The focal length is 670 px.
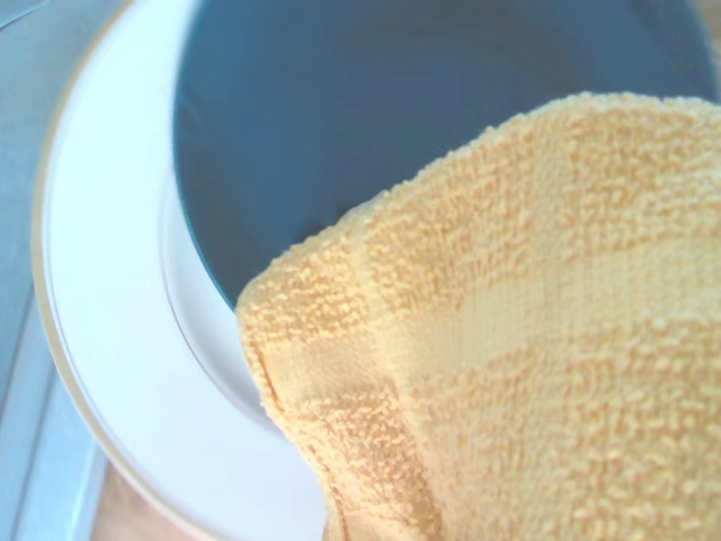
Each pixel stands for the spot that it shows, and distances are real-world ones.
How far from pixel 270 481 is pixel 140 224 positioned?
0.388 feet

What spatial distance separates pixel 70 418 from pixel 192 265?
3.09 inches

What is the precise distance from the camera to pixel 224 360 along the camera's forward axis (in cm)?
27.9

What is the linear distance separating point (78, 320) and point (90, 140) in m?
0.072

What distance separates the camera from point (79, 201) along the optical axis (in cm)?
27.1

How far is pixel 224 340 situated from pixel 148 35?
0.126 meters

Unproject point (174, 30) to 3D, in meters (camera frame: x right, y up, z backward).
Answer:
(-0.078, 0.097, -0.270)

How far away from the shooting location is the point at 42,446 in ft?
0.900

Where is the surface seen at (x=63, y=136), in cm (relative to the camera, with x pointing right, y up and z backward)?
(-12.0, 5.4, -26.8)

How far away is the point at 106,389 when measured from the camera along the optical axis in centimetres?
27.3

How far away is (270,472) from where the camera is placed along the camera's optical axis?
0.280 meters

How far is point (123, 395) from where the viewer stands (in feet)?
0.898

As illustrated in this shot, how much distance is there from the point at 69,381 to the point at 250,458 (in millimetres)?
78

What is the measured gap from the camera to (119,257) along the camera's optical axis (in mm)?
273

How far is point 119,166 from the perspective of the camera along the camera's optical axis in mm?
272

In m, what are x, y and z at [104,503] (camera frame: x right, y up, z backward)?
(-0.108, -0.093, -0.276)

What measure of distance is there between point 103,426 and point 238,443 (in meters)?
0.053

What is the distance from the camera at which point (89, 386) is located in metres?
0.272
